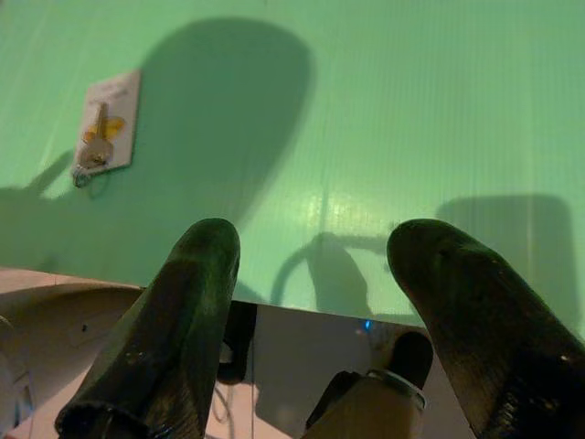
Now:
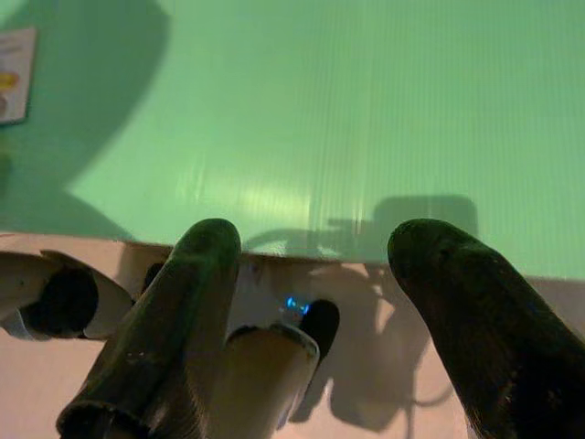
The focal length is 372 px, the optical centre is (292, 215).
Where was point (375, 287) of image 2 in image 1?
hidden
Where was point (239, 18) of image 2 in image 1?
[353, 42]
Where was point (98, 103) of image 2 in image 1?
[201, 145]
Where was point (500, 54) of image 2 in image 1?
out of view
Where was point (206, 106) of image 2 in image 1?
[321, 144]
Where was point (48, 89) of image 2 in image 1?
[152, 132]
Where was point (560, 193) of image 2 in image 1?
out of view
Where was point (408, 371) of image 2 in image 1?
hidden
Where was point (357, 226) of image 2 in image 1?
hidden
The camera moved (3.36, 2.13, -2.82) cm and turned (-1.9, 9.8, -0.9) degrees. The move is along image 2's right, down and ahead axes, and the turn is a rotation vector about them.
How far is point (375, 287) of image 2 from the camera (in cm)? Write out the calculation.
In image 1: hidden, so can't triangulate
Depth by eye ≈ 68.8 cm
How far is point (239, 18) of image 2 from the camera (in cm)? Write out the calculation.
In image 1: (353, 42)
Lens distortion: small
With the camera's turn undone = (353, 42) rotated by (1.9, -9.8, 0.9) degrees = (292, 30)
Disparity in x = 292 - 239 = 53 px
Pixels from centre = 292 - 292 = 0 px
Depth = (focal length * move right - pixels from centre * move ahead) / disparity = (372 * 3.36 - 0 * (-2.82)) / 53 = (1249.92 - 0) / 53 = 1249.92 / 53 = 23.6 cm
